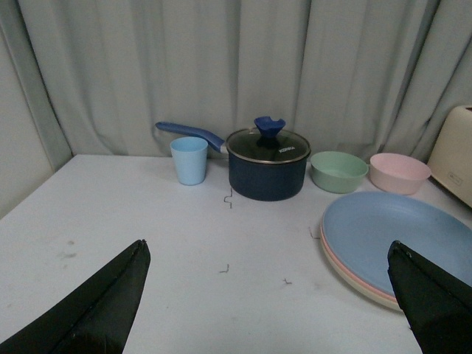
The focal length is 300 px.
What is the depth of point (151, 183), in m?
0.63
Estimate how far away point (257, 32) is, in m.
0.54
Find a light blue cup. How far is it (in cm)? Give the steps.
Location: (187, 149)
Edge pixels: (189, 136), (189, 184)
Size in the image = 184 - 136 = 48 px
True size ~ 10.2 cm
Distance = focal length * true size / size in the image = 300 * 10.2 / 48 = 63.8 cm
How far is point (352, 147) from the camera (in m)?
0.68
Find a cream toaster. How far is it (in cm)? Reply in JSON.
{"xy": [450, 162], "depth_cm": 59.3}
